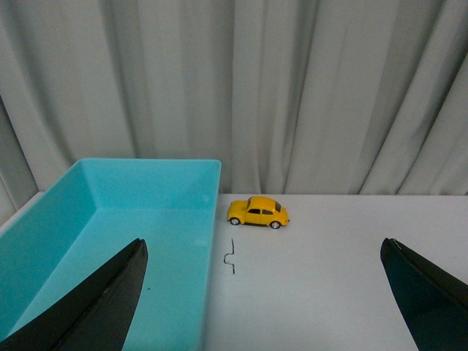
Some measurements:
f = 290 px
> Going by the photo, to move the turquoise bin @ (107, 202) to where the toy is, would you go right or left?
right
> The toy narrower than 80 mm?
yes
